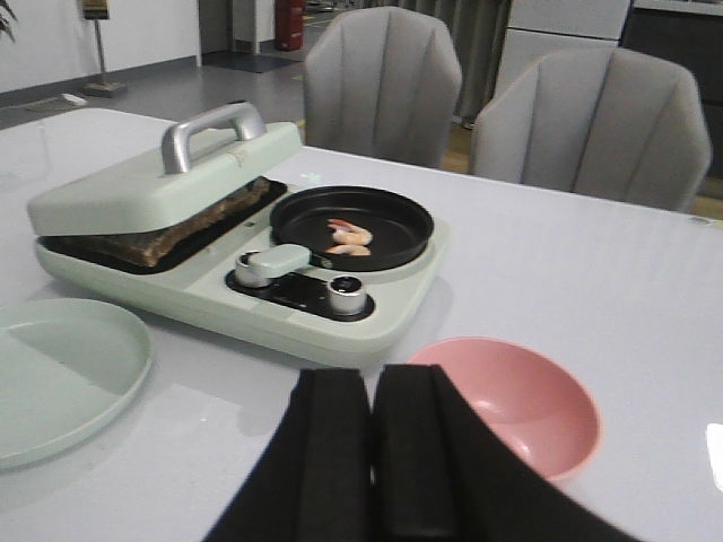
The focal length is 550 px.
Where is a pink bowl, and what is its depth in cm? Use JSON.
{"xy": [531, 401], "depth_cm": 41.3}
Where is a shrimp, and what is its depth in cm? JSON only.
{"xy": [347, 234], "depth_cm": 54.5}
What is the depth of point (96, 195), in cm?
46.3
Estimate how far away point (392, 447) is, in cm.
8.7
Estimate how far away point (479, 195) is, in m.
0.843
